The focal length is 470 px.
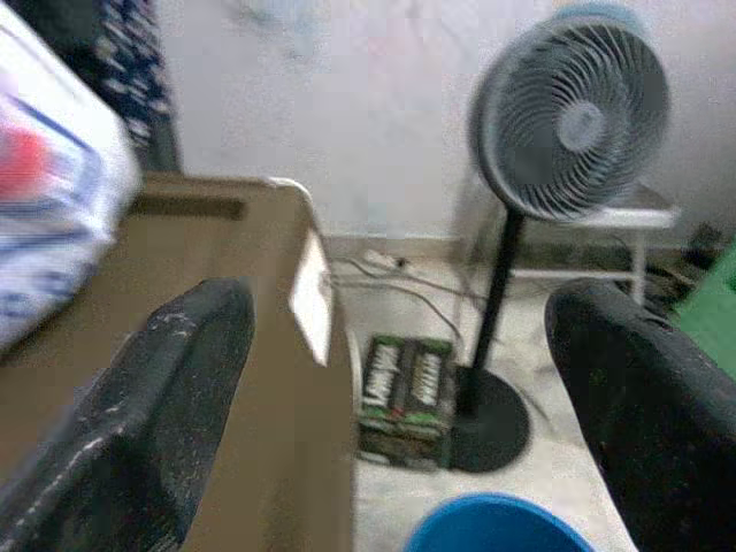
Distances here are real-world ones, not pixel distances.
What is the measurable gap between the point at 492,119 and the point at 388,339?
55.1 cm

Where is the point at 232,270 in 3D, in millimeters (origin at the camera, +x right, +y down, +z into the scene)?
(-75, -3, 254)

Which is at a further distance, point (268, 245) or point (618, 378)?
point (268, 245)

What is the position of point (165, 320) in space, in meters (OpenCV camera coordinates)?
(-0.032, 0.007, 0.073)

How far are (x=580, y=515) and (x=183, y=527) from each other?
0.978 metres

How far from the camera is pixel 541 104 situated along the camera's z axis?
58.1 centimetres

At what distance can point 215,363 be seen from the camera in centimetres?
7.9

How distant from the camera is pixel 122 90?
787 mm

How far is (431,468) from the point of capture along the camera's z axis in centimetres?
90.0

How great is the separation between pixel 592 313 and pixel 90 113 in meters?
0.286

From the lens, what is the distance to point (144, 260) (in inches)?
10.86

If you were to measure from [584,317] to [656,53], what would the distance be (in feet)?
2.124

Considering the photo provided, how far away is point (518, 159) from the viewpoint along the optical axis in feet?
1.988

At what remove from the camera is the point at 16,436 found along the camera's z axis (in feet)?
0.590

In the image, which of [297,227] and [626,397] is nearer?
[626,397]

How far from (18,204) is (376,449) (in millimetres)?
816

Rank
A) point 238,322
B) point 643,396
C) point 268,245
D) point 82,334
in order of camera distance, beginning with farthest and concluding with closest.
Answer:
point 268,245 → point 82,334 → point 238,322 → point 643,396

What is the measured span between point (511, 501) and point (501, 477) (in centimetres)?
29.9

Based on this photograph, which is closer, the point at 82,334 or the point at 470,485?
the point at 82,334

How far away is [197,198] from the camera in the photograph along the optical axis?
1.040 feet

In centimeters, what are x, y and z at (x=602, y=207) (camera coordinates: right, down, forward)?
(31.0, -9.3, 63.0)

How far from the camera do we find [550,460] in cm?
94.8

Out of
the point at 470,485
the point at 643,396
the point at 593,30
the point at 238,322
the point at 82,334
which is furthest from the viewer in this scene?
the point at 470,485
